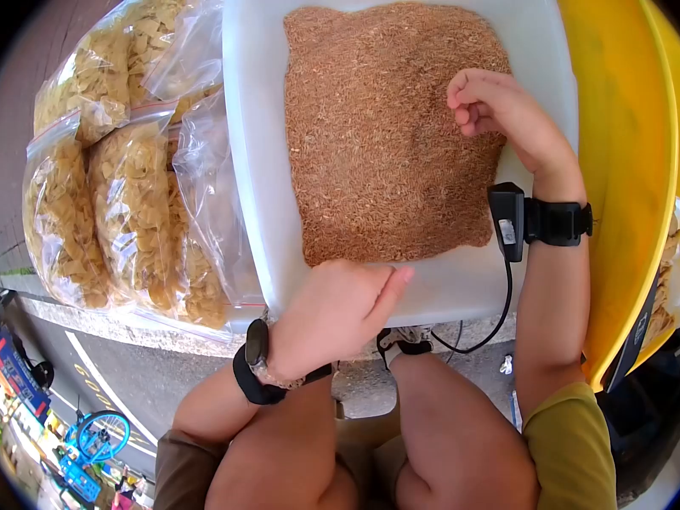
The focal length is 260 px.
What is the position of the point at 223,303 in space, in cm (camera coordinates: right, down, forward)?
(-11.9, 4.8, 24.4)

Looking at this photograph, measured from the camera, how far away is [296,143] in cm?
25.8

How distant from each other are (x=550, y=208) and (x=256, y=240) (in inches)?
9.69

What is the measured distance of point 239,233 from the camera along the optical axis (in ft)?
0.67

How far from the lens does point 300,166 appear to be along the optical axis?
26.7 centimetres

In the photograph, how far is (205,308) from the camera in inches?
9.03

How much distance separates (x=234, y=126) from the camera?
0.575ft

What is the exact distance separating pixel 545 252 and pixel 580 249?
38mm

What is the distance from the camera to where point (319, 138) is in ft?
0.86

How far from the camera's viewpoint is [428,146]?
268mm

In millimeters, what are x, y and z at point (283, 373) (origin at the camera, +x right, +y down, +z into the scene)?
(-46, 94, 190)

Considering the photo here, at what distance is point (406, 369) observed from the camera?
34.0 centimetres

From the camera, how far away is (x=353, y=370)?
0.77 meters

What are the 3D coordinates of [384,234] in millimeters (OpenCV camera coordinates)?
(50, -23, 293)

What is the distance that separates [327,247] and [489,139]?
0.757ft
